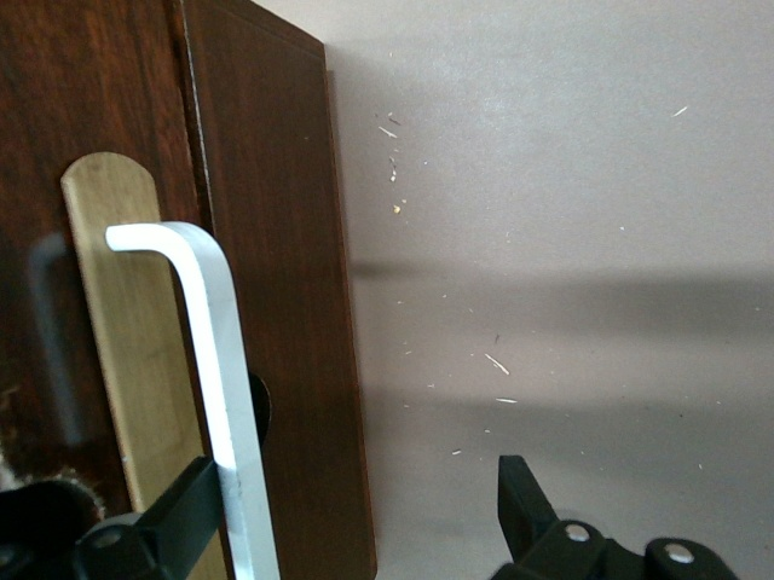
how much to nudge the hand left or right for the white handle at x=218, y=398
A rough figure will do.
left 4 centimeters
